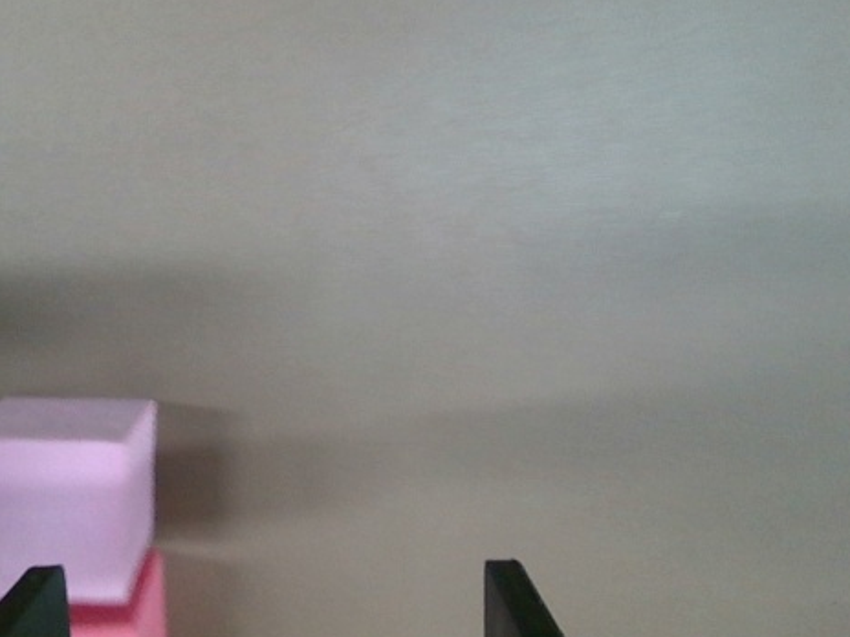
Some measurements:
Compute the distance along the gripper's forward axis from the finger tips to the pink block @ (50, 476). Answer in cm. About 8cm
Would the gripper have to move left or right to meet the pink block @ (50, 476)? Left
